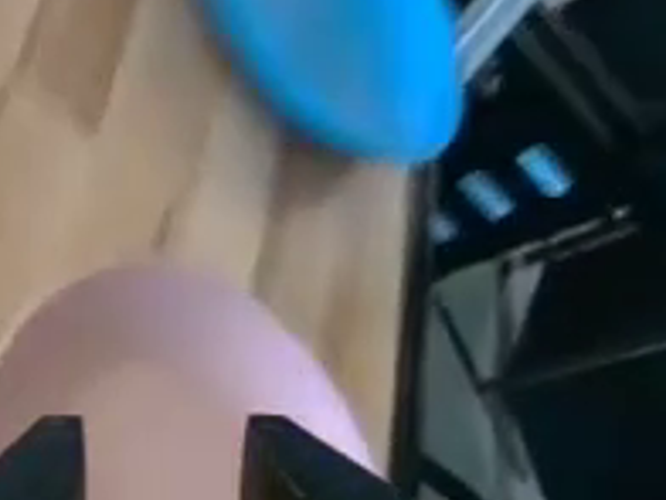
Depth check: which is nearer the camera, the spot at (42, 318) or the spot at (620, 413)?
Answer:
the spot at (42, 318)
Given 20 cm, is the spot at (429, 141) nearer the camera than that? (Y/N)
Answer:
N
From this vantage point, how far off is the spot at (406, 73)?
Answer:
56.7 cm
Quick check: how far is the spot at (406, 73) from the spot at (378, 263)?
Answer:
10.3 cm
